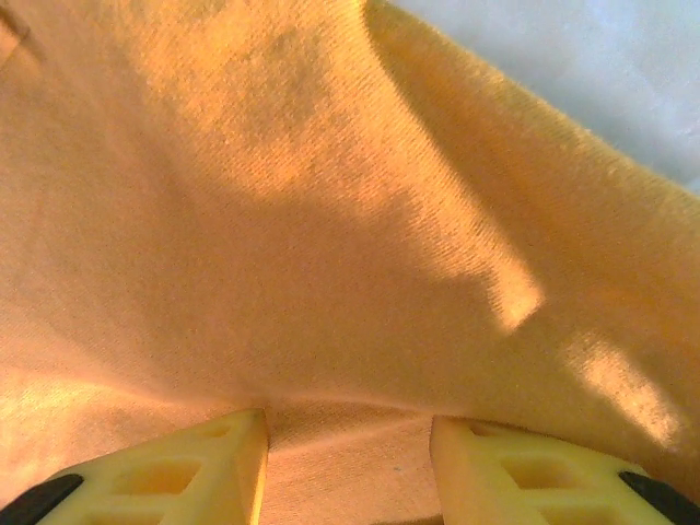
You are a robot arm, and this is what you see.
[request] How far is the point at (555, 326) located from the cloth seen at (329, 219)?
[reply] Best guess: 1.7 inches.
[request] Checking: how far is the cloth seen at (329, 219) from my camera right now?
[reply] It's roughly 3.1 inches from the lens.
[request] Which is farther away in this picture, the point at (442, 127) or the point at (401, 473)?
[reply] The point at (401, 473) is the more distant one.
[request] Does the point at (678, 186) appear deeper in the image than the point at (442, 436)? Return a boolean.
[reply] False
[request] How far does the point at (496, 44) lie from the point of view of this shot?
[reply] The depth is 2.7 inches.
[request] What is the distance between the camera and the point at (555, 326)?
[reply] Looks like 3.0 inches.
